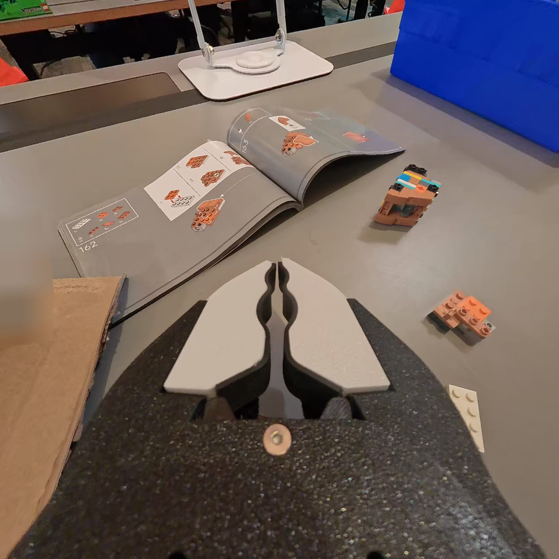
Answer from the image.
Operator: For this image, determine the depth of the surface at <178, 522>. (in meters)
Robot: 0.040 meters.
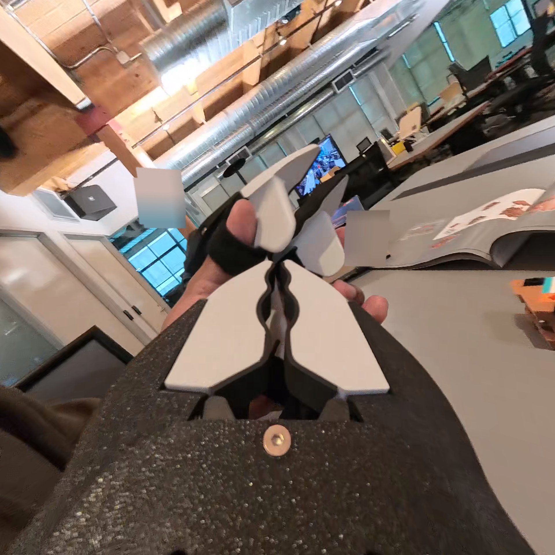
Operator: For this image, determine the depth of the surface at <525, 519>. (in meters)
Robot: 0.103 meters.
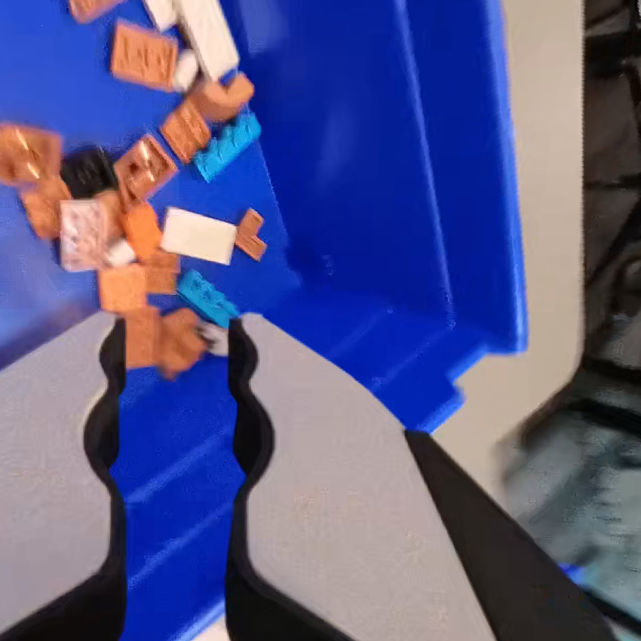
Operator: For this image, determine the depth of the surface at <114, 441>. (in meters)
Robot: 0.100 meters.
